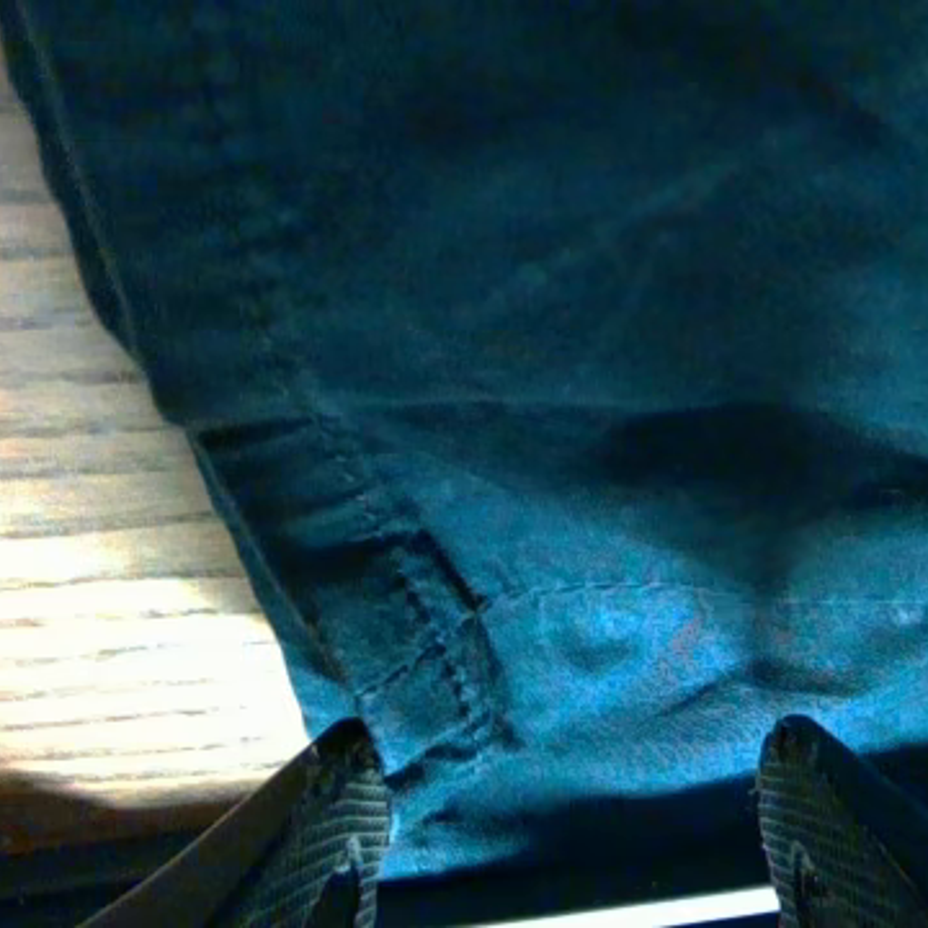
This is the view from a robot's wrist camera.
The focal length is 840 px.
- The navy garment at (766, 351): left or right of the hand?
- Confirmed: right.
